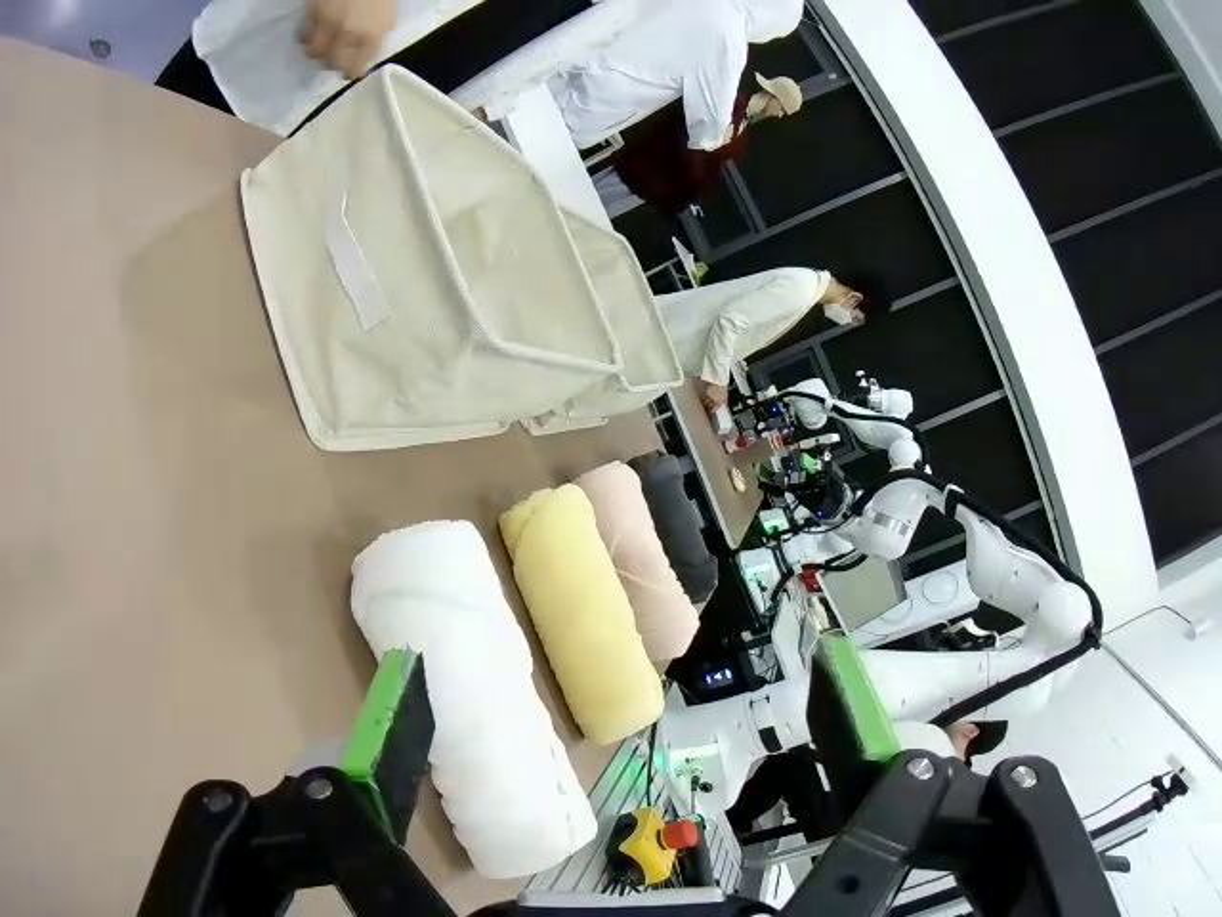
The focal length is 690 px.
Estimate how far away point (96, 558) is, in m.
0.23
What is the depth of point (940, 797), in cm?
8.6
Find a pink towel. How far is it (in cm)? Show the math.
Position in the image: (669, 619)
Opposite edges: (602, 466), (681, 654)
Apparent size = sqrt((681 - 602)**2 + (654 - 466)**2) = 204 px
Actual size ~ 21.9 cm
Distance from the camera = focal length * actual size / apparent size = 690 * 21.9 / 204 = 74.1 cm
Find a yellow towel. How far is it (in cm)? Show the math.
Position in the image: (566, 577)
Opposite edges: (533, 493), (629, 734)
Apparent size = sqrt((629 - 533)**2 + (734 - 493)**2) = 259 px
Actual size ~ 21.1 cm
Distance from the camera = focal length * actual size / apparent size = 690 * 21.1 / 259 = 56.2 cm
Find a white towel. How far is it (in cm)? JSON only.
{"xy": [426, 583], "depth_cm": 35.2}
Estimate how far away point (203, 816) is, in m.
0.08
